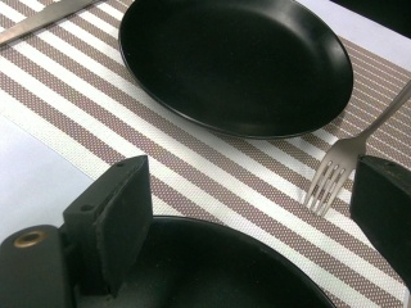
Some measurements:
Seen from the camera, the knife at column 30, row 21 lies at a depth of 257 millimetres.
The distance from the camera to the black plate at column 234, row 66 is 260 millimetres.
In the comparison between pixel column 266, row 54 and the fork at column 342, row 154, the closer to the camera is the fork at column 342, row 154.
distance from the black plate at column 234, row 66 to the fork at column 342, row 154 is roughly 125 millimetres
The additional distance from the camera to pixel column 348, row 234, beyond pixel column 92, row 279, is 128 millimetres.
